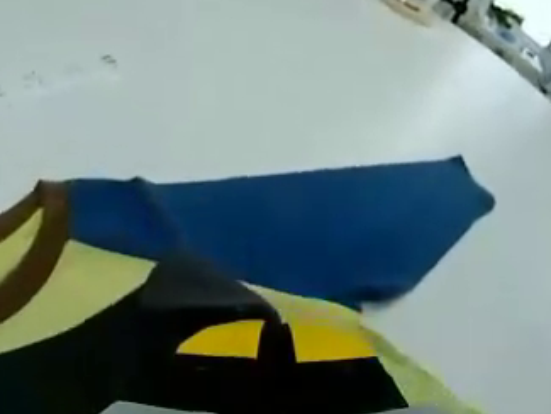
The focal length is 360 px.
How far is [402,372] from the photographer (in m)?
0.21

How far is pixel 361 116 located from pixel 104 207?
1.022ft

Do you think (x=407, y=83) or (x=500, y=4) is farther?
(x=500, y=4)

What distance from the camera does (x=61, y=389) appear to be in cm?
12.5

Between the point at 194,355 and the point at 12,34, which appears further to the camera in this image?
the point at 12,34

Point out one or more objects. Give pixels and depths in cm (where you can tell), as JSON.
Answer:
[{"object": "garment", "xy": [156, 313]}, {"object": "blue sleeve", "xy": [326, 219], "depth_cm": 27.3}, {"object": "white desk", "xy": [207, 41], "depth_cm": 40.1}]

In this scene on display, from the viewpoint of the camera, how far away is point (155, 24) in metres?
0.39

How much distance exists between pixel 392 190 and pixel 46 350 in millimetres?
304

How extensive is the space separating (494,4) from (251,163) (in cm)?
394.5

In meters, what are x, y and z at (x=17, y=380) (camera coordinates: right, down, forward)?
(-0.117, 0.085, 0.120)

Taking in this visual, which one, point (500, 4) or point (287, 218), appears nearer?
point (287, 218)

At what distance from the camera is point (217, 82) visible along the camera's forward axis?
35.0 cm

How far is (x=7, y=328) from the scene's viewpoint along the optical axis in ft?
0.46

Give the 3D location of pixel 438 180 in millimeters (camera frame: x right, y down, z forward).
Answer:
(182, -26, 374)

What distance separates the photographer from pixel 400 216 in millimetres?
309

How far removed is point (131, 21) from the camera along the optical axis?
37.3cm

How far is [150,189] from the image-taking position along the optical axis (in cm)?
23.1

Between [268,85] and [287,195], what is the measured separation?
163mm
